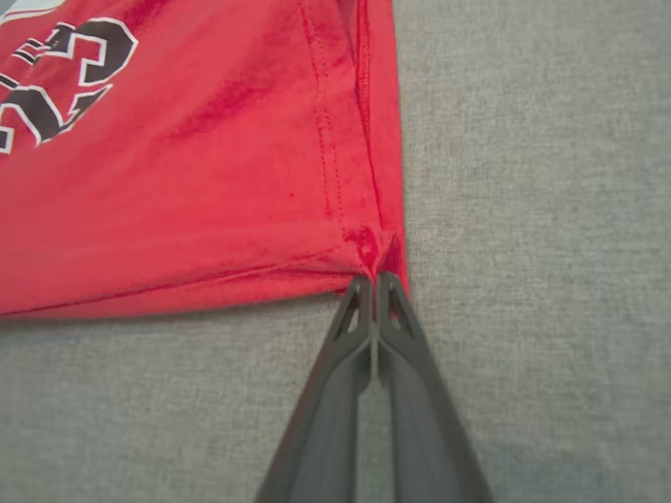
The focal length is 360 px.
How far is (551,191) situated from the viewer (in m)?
0.107

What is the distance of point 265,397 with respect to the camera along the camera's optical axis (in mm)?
111

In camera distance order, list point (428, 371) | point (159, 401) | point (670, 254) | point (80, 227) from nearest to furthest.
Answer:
point (428, 371)
point (670, 254)
point (159, 401)
point (80, 227)

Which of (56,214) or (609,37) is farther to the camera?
(56,214)

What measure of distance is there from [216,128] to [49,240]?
8.5 centimetres

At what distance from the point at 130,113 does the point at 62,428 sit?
0.134 metres

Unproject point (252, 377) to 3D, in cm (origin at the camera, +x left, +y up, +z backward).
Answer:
(2.5, -3.9, -11.4)

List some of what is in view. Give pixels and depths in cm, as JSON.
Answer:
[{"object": "garment", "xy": [184, 175], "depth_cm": 15.1}]

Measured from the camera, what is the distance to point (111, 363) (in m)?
0.135

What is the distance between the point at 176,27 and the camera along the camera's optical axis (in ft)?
0.653

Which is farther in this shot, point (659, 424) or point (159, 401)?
point (159, 401)

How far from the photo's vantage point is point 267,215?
132 mm

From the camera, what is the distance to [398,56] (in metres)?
0.151

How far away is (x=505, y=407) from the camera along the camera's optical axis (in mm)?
89

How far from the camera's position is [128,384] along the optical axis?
0.129m

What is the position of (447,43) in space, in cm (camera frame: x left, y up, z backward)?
(-4.7, 8.6, -14.7)

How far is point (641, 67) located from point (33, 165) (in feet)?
0.853
